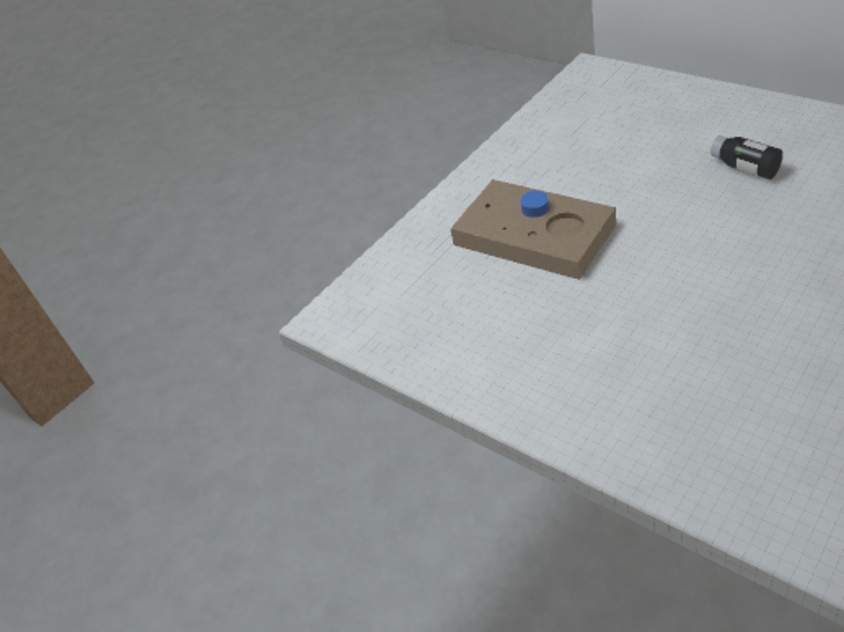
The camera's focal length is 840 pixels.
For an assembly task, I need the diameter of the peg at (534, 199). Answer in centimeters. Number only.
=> 3.7
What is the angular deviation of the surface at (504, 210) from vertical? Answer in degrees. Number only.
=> 90
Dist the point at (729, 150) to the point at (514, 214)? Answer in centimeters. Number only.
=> 30.5
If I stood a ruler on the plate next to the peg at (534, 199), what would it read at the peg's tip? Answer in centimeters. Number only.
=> 1.6
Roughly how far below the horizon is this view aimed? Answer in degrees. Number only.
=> 44
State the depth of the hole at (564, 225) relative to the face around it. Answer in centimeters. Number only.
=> 0.9
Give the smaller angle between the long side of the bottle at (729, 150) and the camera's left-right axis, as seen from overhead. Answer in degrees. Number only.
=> 44
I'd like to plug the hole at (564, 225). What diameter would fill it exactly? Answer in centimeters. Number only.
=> 4.9
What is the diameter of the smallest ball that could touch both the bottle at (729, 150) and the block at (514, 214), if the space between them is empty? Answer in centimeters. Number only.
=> 17.9
